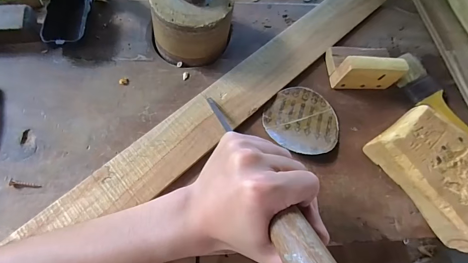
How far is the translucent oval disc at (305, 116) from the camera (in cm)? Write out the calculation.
Endpoints: (262, 120), (338, 121)
Real size ~ 9.3 cm
Size in pixels = sqrt((338 - 262)**2 + (121 - 120)**2) = 76 px
Focal length ~ 290 px
Distance from the camera = focal length * real size / size in pixels = 290 * 9.3 / 76 = 35.5 cm
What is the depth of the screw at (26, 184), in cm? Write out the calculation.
Endpoints: (9, 180), (41, 187)
Real size ~ 3.4 cm
Size in pixels = sqrt((41 - 9)**2 + (187 - 180)**2) = 33 px
Distance from the camera = focal length * real size / size in pixels = 290 * 3.4 / 33 = 29.9 cm
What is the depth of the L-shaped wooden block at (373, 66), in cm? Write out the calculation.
Endpoints: (327, 67), (409, 67)
Real size ~ 10.3 cm
Size in pixels = 409 - 327 = 82 px
Distance from the camera = focal length * real size / size in pixels = 290 * 10.3 / 82 = 36.4 cm
